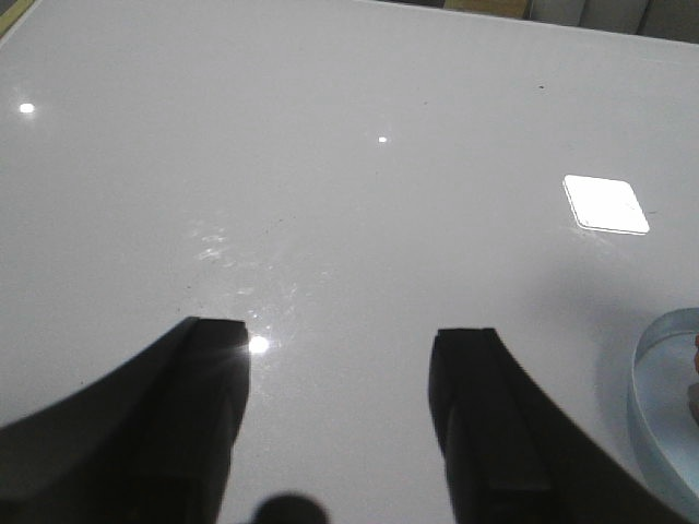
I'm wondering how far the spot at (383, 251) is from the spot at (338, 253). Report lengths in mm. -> 39 mm
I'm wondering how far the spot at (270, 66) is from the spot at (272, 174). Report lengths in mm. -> 189 mm
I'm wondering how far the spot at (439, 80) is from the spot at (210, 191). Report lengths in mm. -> 326 mm
